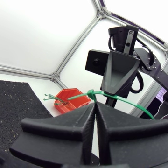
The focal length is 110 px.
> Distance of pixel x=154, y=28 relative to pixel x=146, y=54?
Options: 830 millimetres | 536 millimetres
536 millimetres
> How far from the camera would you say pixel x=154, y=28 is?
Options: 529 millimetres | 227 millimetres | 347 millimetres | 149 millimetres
529 millimetres
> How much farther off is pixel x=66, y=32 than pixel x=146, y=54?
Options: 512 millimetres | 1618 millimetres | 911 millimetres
512 millimetres
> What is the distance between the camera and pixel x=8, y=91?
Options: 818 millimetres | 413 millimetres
413 millimetres
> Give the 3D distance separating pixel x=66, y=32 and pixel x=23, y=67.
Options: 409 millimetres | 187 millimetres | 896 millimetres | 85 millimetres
409 millimetres
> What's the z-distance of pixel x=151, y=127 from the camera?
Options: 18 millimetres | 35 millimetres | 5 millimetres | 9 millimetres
35 millimetres
